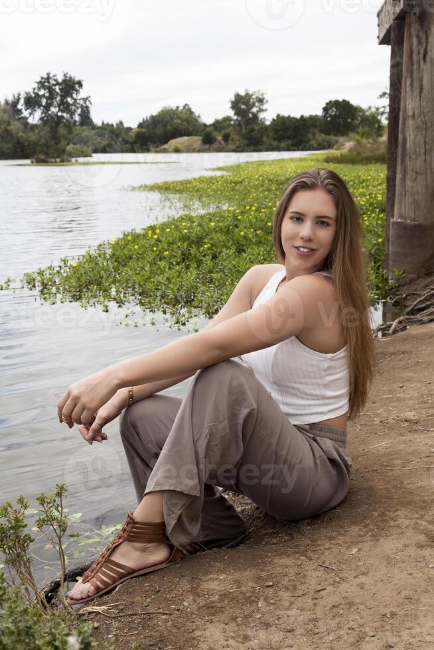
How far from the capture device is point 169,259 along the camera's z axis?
8625mm

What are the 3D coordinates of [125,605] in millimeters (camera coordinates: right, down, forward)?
(-283, 864, 2146)

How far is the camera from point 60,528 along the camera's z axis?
215 cm

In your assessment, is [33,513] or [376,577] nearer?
[376,577]

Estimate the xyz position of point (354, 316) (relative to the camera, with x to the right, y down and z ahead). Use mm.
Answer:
(488, -29, 2469)

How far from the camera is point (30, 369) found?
5527 millimetres

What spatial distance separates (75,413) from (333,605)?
101 centimetres

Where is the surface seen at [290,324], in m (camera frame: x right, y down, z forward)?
(0.25, 0.00, 2.37)

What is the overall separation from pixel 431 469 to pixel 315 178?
4.11 feet

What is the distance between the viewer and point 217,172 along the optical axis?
112ft

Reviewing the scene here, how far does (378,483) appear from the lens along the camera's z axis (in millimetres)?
2768

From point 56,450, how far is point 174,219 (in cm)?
742

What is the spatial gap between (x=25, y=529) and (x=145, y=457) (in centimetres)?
103

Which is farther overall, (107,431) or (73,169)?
(73,169)

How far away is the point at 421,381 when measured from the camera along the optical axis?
411 centimetres

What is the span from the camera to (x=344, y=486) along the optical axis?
102 inches

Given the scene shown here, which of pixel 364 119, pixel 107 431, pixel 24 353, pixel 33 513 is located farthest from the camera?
pixel 364 119

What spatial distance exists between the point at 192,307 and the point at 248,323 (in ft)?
15.5

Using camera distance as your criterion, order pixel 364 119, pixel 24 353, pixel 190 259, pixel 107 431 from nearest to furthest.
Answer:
pixel 107 431 < pixel 24 353 < pixel 190 259 < pixel 364 119

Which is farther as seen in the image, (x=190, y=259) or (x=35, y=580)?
(x=190, y=259)

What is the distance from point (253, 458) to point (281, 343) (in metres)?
0.41

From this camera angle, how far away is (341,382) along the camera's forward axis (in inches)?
101

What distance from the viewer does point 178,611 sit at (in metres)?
2.07
